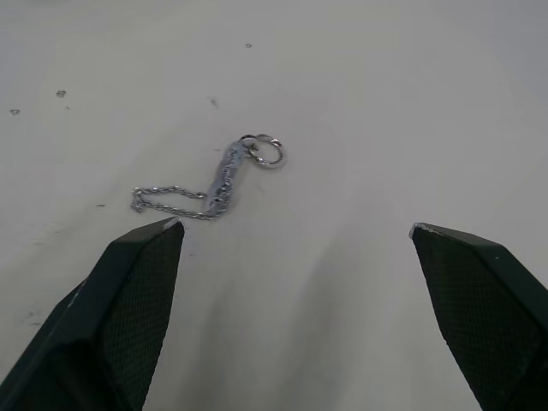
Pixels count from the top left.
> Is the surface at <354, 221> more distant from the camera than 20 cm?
No.
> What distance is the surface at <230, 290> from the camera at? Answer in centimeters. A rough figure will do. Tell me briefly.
13 cm from the camera.
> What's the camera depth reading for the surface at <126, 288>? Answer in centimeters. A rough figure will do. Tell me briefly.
Depth: 6 cm.
